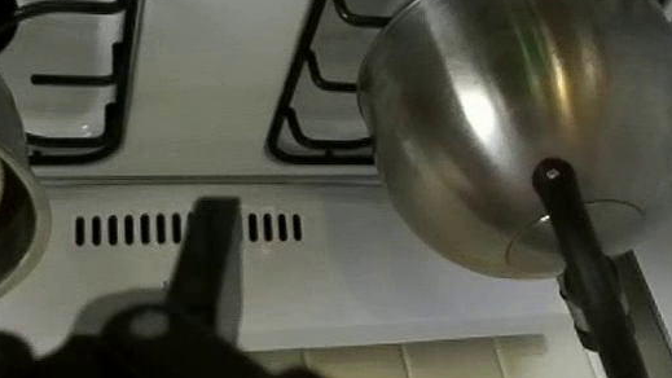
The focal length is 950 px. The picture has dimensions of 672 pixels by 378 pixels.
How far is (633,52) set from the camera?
505 millimetres

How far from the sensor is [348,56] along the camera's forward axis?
592 millimetres

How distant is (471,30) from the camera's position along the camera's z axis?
0.51 m

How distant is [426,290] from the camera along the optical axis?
0.70 meters

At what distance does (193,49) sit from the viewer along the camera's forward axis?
56.1cm

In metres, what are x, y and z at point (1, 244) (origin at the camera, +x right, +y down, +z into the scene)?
(-0.163, 0.027, 0.461)

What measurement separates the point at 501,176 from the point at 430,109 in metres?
0.05

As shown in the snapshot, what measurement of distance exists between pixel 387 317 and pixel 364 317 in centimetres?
1.7

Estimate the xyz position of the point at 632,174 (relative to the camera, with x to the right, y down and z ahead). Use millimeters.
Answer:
(153, -8, 498)

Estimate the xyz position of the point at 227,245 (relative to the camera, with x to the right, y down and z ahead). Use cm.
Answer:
(-1.6, 0.8, 13.9)

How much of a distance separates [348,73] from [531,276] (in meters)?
0.17

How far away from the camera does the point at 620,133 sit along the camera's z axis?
19.33 inches

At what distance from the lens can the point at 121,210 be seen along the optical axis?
643 mm

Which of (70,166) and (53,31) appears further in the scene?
(70,166)

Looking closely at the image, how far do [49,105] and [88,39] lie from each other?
0.05 metres

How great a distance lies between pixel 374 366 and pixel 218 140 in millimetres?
240

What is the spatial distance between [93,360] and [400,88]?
0.43 meters

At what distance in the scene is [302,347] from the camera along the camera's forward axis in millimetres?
666

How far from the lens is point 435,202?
0.53 meters
